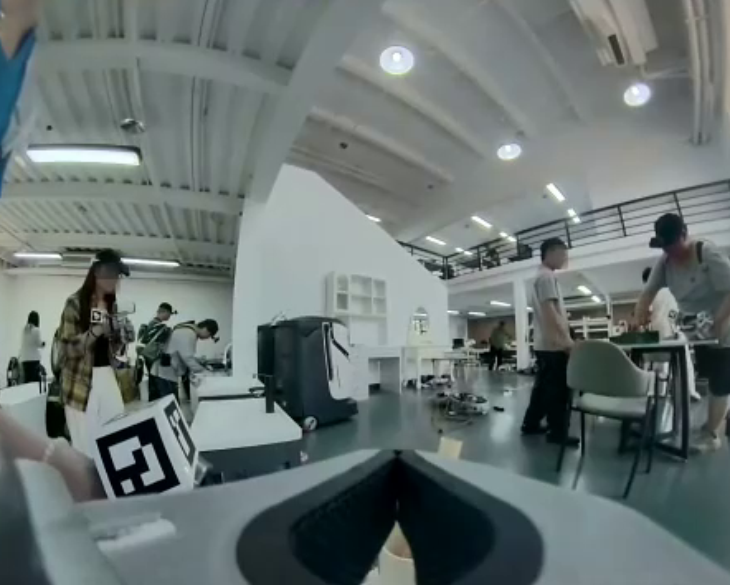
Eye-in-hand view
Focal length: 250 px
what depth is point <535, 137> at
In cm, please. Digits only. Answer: 517.6
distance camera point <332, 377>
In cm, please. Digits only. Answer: 229.5
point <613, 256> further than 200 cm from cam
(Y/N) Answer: Y.
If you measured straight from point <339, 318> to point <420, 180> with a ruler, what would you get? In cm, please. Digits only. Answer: 595.3
